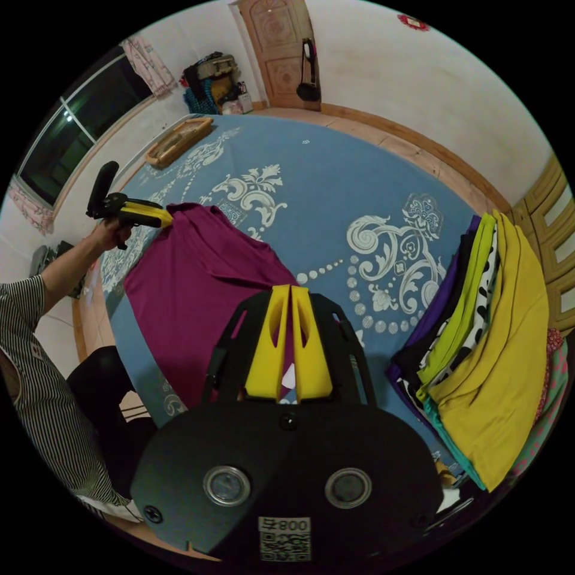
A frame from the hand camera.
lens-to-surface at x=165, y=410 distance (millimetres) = 323
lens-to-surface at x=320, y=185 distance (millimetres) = 415
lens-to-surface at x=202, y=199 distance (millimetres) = 489
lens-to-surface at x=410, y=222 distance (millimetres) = 348
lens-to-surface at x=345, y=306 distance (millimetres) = 329
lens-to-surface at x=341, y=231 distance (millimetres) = 372
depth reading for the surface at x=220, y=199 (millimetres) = 470
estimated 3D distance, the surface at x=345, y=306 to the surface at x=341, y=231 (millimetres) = 177
